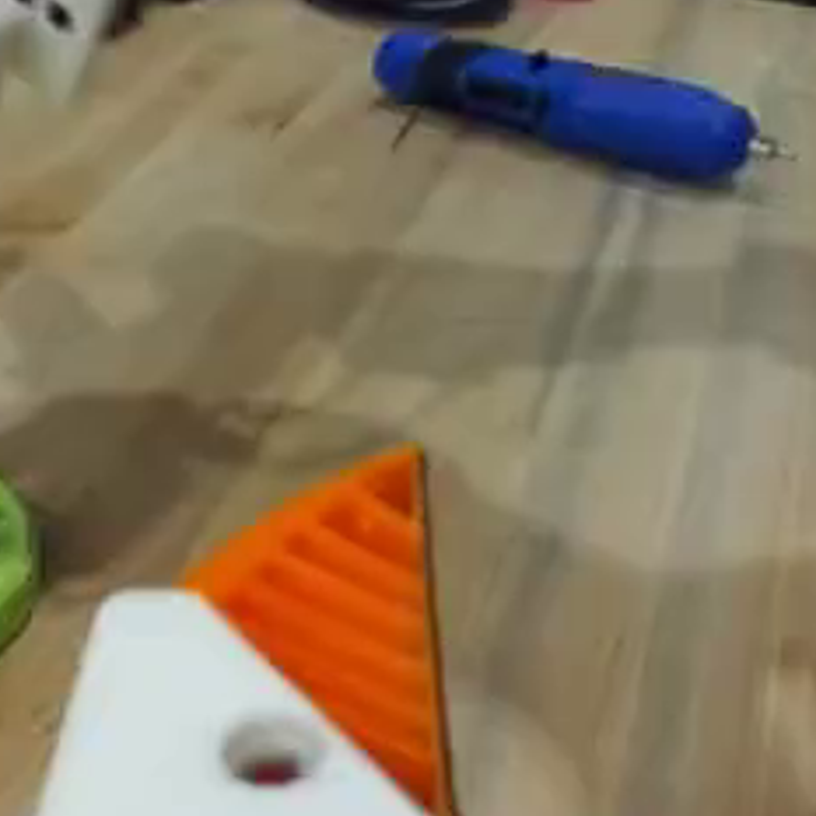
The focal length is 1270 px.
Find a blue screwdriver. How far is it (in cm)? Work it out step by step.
Location: (667, 127)
Endpoints: (376, 54), (784, 156)
Apparent size = √((784 − 376)² + (156 − 54)²) = 421 px
Real size ≈ 22.7 cm
Distance from the camera = focal length × real size / apparent size = 1270 × 22.7 / 421 = 68.5 cm
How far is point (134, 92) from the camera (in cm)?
68.1
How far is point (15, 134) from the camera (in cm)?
62.6
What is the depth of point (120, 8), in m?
0.325
